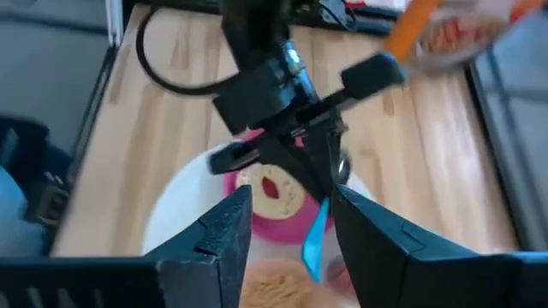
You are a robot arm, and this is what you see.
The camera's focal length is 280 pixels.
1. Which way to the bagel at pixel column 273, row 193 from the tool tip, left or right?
left
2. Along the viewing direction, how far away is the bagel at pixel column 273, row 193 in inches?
around 17.0 inches
